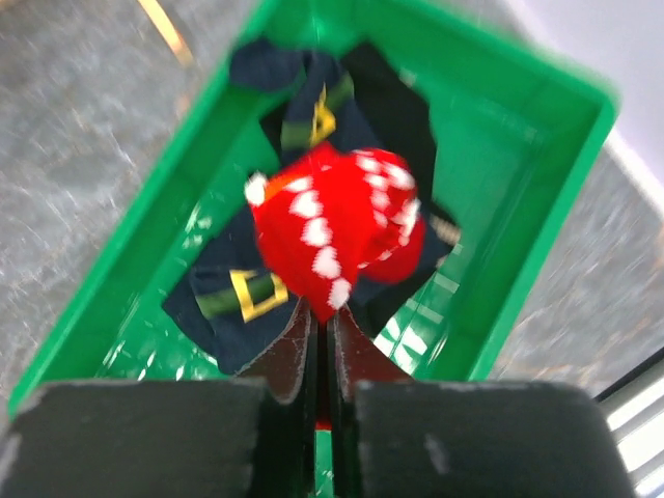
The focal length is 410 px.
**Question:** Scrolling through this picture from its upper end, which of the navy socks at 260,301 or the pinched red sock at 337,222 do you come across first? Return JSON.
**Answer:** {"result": "the pinched red sock"}

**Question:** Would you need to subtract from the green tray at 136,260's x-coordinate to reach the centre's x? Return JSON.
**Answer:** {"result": "no"}

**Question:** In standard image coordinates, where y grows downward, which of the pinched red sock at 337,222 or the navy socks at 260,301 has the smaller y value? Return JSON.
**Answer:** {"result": "the pinched red sock"}

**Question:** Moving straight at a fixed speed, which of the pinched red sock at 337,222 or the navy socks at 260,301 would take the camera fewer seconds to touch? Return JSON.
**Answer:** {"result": "the pinched red sock"}

